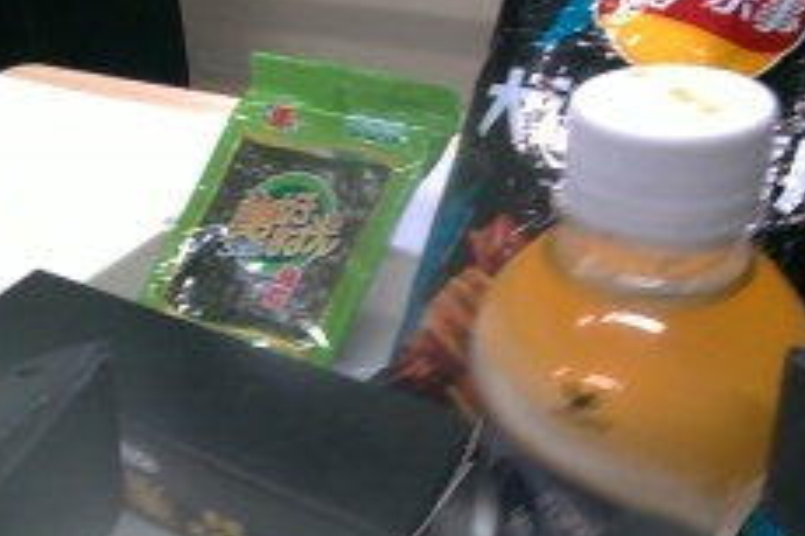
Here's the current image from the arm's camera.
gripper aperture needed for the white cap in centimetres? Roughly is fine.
3 cm.
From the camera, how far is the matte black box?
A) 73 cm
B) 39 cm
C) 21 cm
C) 21 cm
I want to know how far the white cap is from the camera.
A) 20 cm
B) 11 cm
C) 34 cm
B) 11 cm
